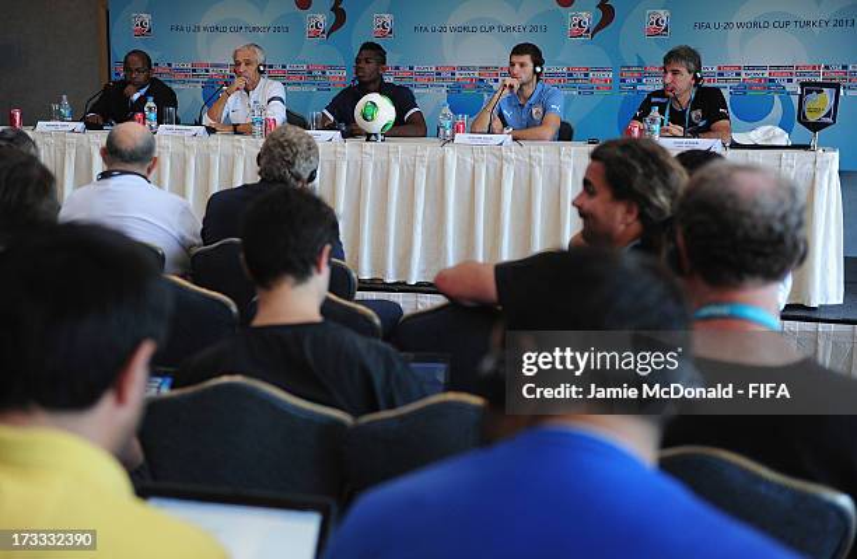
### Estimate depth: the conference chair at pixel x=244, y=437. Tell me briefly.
3.17 m from the camera.

